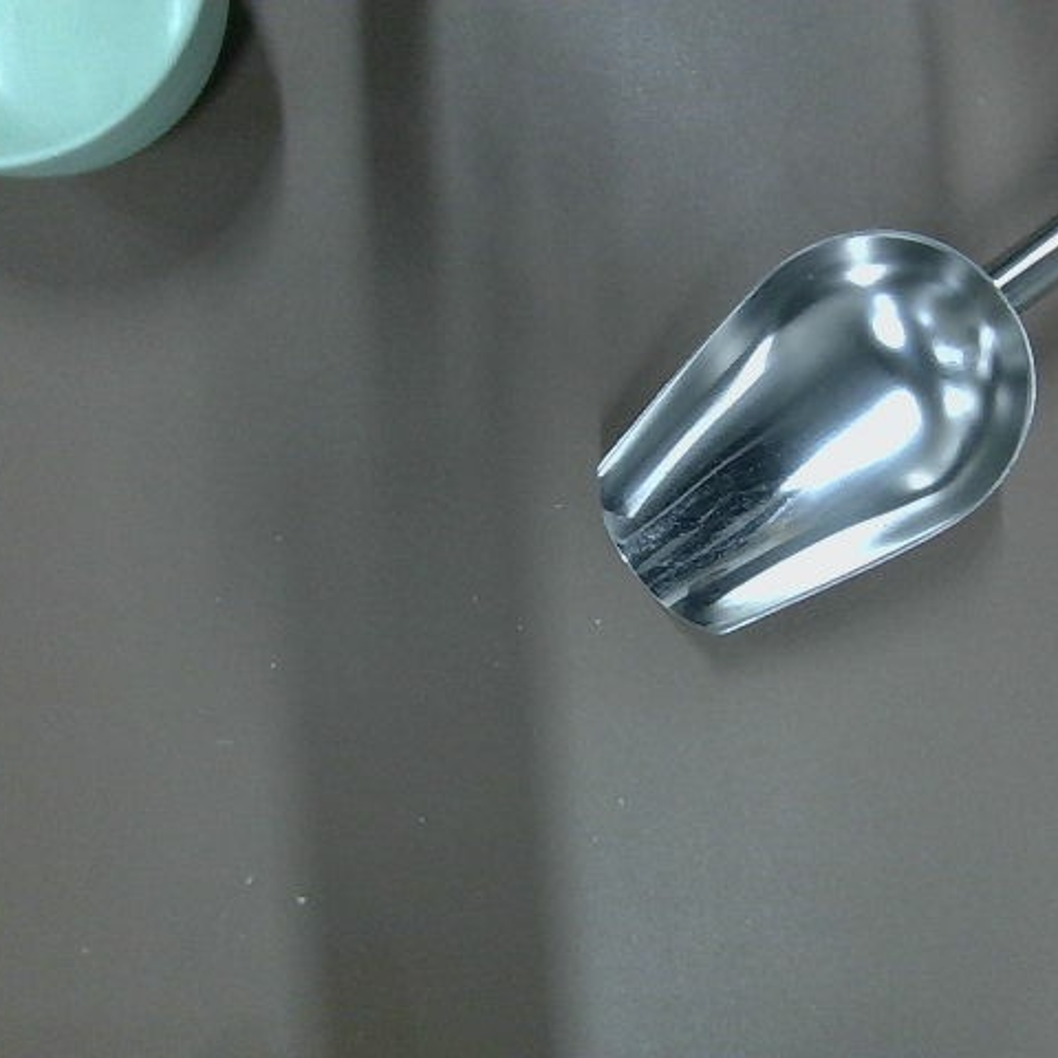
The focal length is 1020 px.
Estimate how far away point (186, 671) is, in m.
0.36
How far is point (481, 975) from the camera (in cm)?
35.8
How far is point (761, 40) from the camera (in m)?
0.35
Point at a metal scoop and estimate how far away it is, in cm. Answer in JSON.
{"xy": [854, 408], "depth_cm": 33.4}
